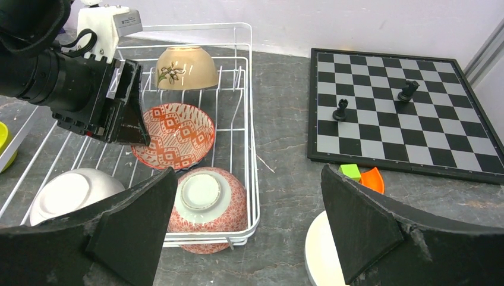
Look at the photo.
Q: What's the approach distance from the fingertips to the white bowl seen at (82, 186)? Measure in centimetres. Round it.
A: 8
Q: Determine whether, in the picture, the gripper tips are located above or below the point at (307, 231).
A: above
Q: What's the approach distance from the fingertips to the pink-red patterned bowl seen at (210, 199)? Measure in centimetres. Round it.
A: 6
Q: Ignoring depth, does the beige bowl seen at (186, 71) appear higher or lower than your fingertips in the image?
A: higher
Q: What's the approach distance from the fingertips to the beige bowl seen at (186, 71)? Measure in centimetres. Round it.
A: 27
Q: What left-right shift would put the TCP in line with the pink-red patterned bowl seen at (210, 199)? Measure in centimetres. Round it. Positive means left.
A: 5
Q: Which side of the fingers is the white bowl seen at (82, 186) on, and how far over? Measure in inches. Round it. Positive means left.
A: 8
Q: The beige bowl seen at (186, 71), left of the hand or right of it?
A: left
